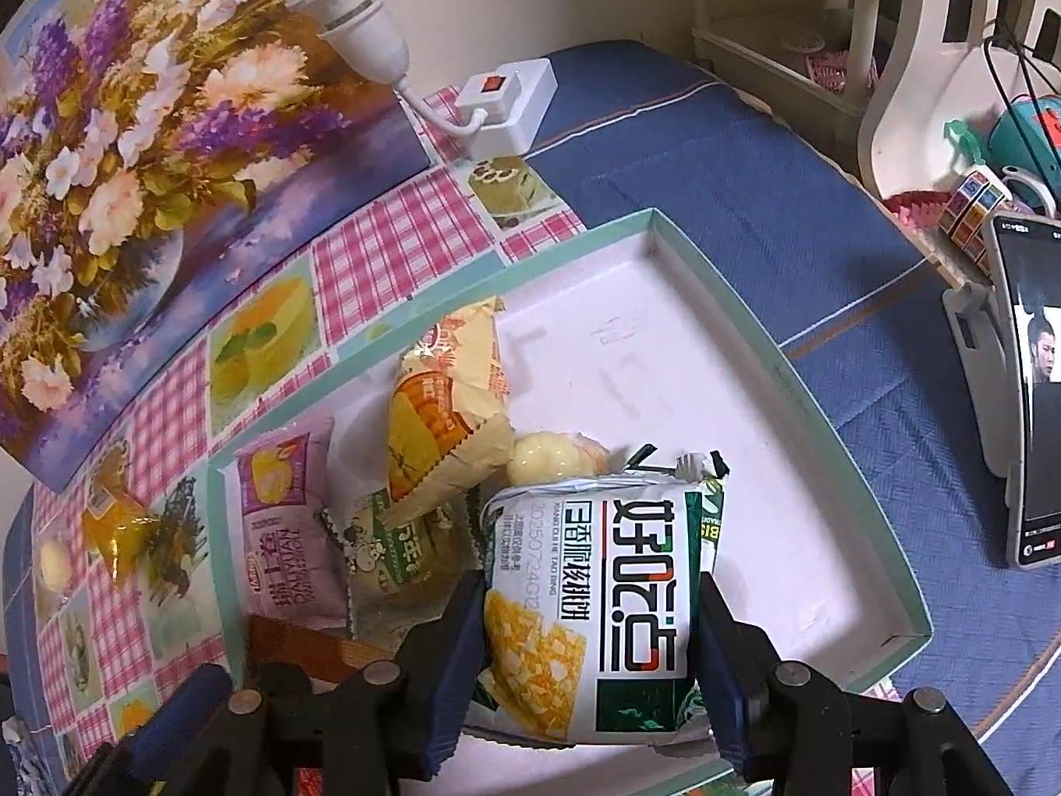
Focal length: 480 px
**Question:** What's the camera depth reading for the teal-rimmed white tray? No need to be exact.
**Answer:** 17 cm

**Question:** Jaw opening for the white-and-green biscuit packet? No need to be exact.
**Answer:** 5 cm

**Question:** I want to know how far the white-and-green biscuit packet is from the camera. No need to be exact.
**Answer:** 10 cm

